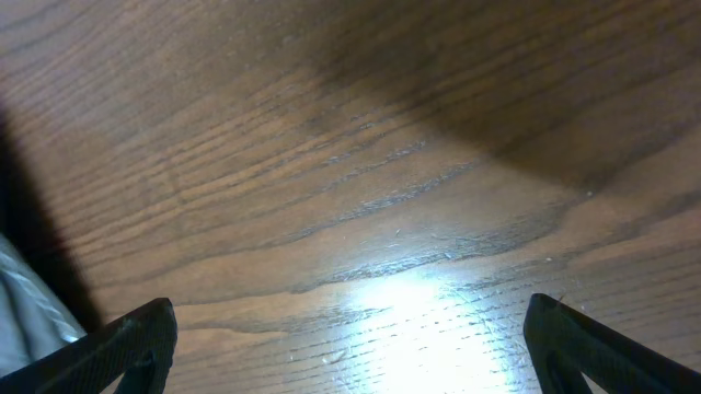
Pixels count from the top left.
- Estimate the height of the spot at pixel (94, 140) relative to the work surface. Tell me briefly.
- Relative to the work surface, the height of the spot at pixel (94, 140) is 0.0 centimetres.
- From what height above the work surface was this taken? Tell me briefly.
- The lens's height over the work surface is 15.7 centimetres.
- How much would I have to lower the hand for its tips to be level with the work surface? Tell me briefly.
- To bring its tips level with the work surface, the hand must descend 7.3 centimetres.
